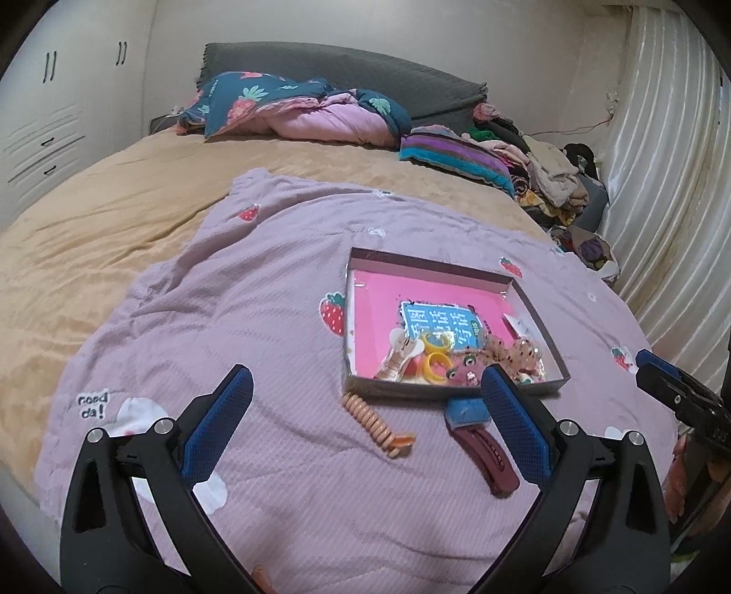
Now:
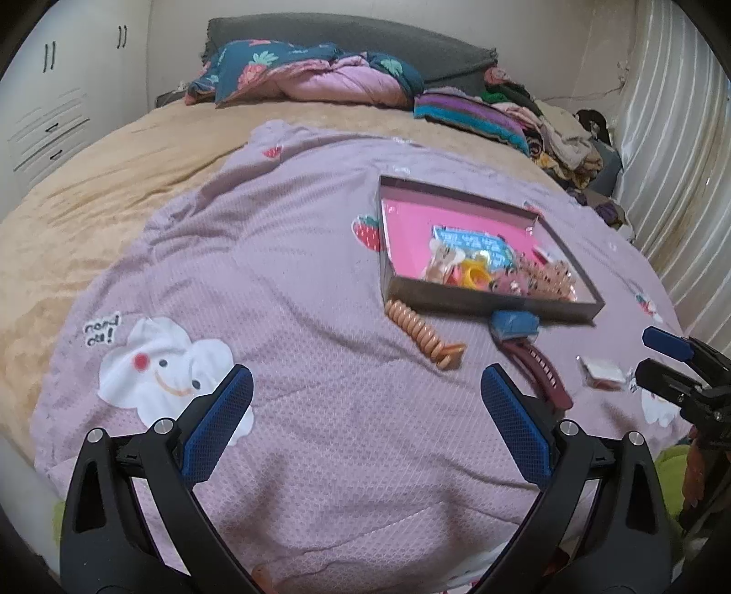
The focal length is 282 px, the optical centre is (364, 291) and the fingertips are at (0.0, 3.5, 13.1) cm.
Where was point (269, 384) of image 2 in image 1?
[239, 468]
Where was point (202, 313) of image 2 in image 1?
[180, 397]
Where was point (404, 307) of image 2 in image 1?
[359, 401]
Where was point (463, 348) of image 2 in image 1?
[411, 442]
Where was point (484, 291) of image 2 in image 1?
[439, 384]
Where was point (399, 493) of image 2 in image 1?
[344, 561]
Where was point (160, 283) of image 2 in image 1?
[141, 364]
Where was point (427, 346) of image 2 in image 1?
[379, 438]
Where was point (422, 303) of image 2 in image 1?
[378, 395]
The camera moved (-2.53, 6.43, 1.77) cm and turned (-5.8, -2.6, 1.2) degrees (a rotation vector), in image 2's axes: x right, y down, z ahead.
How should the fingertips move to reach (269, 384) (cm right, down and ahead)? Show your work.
In image 1: (239, 468)
Lens distortion: too large to triangulate
Depth by eye ≈ 18.8 cm
Right of the camera ≈ -6.9 cm
Down from the camera ≈ 6.8 cm
From the fingertips = (right, down, depth) − fingertips = (-6.9, 6.8, 18.8) − (0.0, 3.5, 13.1) = (-6.9, 3.3, 5.7) cm
Would the fingertips close on that exact spot? no
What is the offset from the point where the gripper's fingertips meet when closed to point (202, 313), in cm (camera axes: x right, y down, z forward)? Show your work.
In image 1: (180, 397)
Lens distortion: too large to triangulate
Depth by eye ≈ 21.3 cm
Right of the camera ≈ -14.0 cm
Down from the camera ≈ 1.9 cm
From the fingertips = (right, down, depth) − fingertips = (-14.0, 1.9, 21.3) − (0.0, 3.5, 13.1) = (-14.0, -1.6, 8.2) cm
Would the fingertips close on that exact spot? no
